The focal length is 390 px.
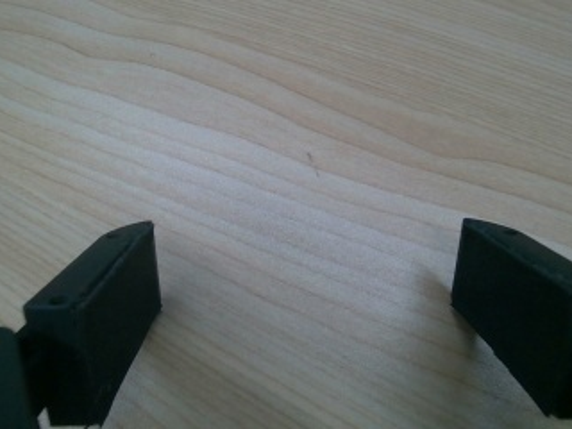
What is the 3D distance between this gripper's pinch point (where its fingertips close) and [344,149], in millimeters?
36

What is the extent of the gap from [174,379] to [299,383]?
0.102 feet

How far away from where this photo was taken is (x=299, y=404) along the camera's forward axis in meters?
0.094

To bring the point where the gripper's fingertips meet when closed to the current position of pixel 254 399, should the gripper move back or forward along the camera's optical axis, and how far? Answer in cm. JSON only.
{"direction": "back", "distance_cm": 1.9}

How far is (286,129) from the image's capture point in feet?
0.438

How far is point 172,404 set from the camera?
0.093 m

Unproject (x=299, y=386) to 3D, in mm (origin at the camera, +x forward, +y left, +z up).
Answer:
(95, -3, -42)

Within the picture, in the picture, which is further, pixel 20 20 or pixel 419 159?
pixel 20 20

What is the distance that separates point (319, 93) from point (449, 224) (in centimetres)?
6.4

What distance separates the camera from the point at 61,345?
0.058 meters

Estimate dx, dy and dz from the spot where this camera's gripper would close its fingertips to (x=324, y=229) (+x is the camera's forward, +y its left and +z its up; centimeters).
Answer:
(0.3, -0.6, 0.2)

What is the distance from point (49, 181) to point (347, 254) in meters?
0.096

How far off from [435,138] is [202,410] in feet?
0.359

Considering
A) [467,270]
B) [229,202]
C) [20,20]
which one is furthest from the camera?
[20,20]

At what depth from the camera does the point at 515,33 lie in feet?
0.530

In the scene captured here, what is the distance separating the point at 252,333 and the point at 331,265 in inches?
1.13

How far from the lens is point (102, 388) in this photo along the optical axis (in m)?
0.064

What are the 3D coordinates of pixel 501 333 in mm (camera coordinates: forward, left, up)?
(77, -42, -23)

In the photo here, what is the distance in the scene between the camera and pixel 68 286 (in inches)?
2.41

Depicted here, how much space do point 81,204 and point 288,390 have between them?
0.082 meters

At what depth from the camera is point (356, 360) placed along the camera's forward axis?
0.099 metres

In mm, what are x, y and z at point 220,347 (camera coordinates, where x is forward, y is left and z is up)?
(99, 17, -34)

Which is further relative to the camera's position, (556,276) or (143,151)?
(143,151)

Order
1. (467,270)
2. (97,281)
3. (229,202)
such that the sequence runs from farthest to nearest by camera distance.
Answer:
(229,202) → (467,270) → (97,281)

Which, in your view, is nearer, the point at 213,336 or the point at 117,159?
the point at 213,336

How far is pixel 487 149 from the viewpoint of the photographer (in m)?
0.132

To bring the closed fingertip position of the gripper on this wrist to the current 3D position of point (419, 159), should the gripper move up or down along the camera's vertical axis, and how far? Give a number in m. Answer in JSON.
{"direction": "up", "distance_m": 0.024}
